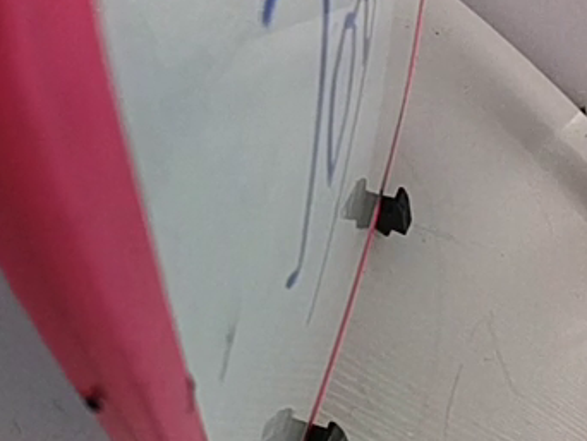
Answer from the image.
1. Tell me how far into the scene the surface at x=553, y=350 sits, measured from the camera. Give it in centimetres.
41.8 cm
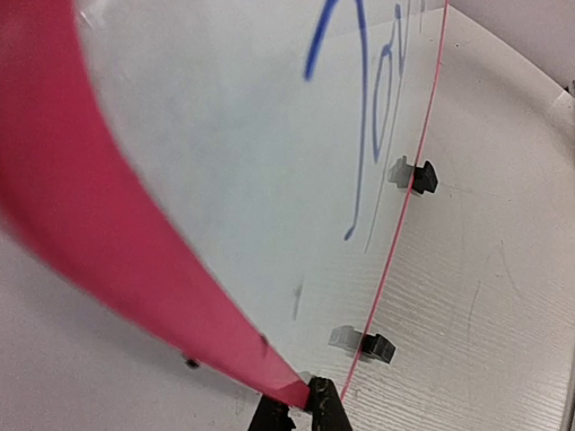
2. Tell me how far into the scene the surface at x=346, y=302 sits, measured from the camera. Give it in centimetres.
27.5 cm
